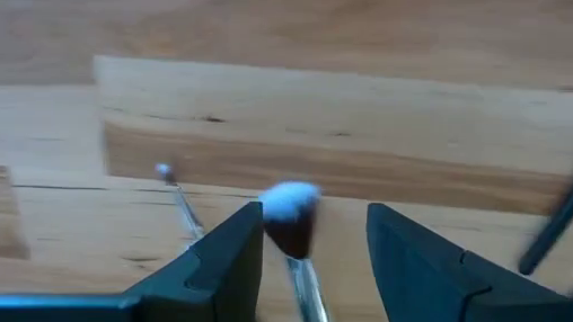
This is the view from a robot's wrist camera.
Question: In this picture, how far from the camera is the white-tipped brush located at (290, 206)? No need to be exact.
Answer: 133 millimetres.

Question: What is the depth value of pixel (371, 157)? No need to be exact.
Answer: 125 millimetres.

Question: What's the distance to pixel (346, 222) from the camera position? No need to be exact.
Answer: 136 millimetres.

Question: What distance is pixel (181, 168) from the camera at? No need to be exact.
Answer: 132 millimetres.

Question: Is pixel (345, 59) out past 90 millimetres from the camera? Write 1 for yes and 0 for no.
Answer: 1

